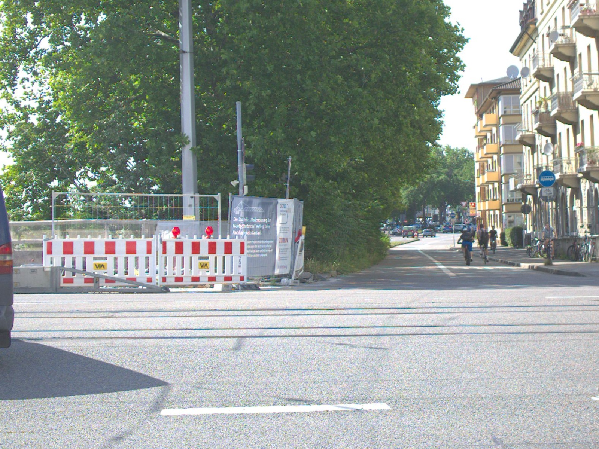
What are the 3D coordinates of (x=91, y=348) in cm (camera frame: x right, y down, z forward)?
(-207, 123, 1278)

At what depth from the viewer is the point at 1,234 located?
1094cm

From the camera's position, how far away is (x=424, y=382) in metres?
10.3

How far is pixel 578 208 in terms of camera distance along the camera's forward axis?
73.3 meters

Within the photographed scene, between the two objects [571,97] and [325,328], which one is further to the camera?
[571,97]

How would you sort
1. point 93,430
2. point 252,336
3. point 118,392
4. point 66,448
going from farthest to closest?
point 252,336
point 118,392
point 93,430
point 66,448

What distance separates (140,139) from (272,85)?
4651 millimetres

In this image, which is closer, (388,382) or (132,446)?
(132,446)

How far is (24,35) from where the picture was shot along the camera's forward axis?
4025 centimetres

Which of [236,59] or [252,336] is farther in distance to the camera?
[236,59]

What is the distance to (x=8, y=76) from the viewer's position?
40774 millimetres

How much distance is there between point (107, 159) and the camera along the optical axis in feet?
127

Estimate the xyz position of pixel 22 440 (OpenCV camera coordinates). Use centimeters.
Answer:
(-175, 135, 809)

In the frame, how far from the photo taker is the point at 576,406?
917 cm

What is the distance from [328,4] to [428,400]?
28215mm

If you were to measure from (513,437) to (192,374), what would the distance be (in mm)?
3531

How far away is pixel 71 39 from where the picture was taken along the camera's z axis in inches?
1349

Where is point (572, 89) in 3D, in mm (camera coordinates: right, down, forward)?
(14435, -7107, 67699)

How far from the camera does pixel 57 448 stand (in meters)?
7.86

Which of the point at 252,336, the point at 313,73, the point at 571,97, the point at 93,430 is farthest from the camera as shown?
the point at 571,97

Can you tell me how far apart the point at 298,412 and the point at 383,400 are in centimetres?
80

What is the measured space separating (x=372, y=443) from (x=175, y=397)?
7.24ft

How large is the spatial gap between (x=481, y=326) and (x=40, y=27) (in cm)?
2911
